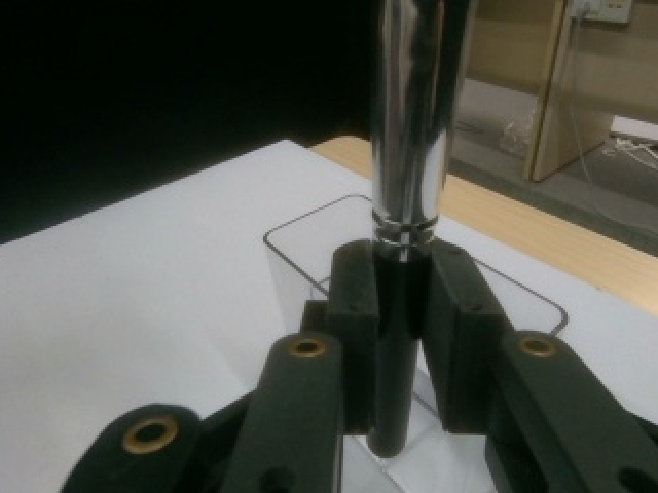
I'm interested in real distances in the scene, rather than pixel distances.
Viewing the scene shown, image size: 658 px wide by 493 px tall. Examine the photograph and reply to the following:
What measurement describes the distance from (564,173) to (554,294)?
5.642 feet

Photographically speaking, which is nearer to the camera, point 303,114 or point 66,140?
point 66,140

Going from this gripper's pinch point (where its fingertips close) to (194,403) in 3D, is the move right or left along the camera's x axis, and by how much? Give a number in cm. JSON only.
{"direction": "left", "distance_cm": 9.5}

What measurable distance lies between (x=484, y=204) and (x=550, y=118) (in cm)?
137.9

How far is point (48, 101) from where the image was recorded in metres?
0.433

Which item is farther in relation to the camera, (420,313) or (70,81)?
(70,81)

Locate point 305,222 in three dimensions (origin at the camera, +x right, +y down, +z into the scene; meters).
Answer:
(-0.012, -0.012, 0.229)

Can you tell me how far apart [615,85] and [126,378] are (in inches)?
64.42

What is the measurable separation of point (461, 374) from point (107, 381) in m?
0.276

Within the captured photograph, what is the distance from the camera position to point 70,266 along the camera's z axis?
39.3cm

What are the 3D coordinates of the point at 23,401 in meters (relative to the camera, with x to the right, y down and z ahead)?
(-0.186, 0.095, 0.283)

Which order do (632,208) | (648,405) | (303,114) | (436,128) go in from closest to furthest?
(436,128), (648,405), (303,114), (632,208)

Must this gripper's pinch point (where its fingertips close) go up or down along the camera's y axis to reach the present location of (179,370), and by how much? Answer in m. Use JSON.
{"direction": "down", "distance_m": 0.073}

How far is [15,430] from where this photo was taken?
0.876ft

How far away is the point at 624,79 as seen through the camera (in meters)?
1.354

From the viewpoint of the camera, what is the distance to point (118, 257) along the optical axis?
397mm

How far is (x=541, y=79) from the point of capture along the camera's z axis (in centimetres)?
152.7

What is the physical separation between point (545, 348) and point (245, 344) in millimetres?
258

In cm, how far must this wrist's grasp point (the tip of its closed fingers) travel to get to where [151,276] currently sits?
30.6

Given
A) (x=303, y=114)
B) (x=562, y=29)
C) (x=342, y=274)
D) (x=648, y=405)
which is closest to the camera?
(x=342, y=274)

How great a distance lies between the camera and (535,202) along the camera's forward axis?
5.371 ft

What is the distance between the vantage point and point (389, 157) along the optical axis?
6.5 cm

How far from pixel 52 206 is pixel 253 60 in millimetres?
275

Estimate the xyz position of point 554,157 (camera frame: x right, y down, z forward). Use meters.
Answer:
(0.900, -0.357, 1.723)

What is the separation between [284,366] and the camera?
6.5 cm

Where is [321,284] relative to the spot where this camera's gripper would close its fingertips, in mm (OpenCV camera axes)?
(-19, 10, 85)

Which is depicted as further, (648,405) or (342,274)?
(648,405)
